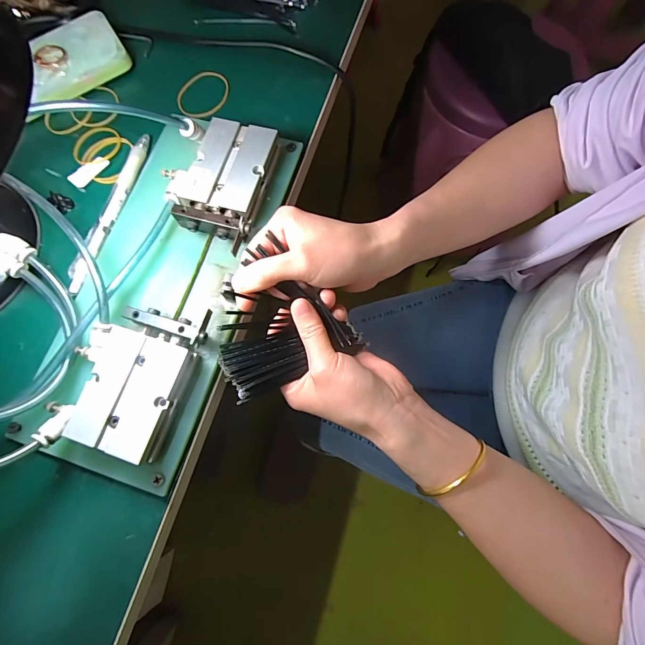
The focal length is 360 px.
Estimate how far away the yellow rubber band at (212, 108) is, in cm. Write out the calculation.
Opposite edges: (177, 94), (229, 94)
Physical span across the line of sight ≈ 4.7 cm
Apparent span = 229 - 177 = 52 px
Depth = focal length * physical span / apparent span = 360 * 4.7 / 52 = 32.5 cm
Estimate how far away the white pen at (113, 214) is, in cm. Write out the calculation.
Opposite edges: (149, 135), (69, 291)
Physical span across the line of sight ≈ 14.0 cm
Apparent span = sqrt((149 - 69)^2 + (291 - 135)^2) = 175 px
Depth = focal length * physical span / apparent span = 360 * 14.0 / 175 = 28.8 cm
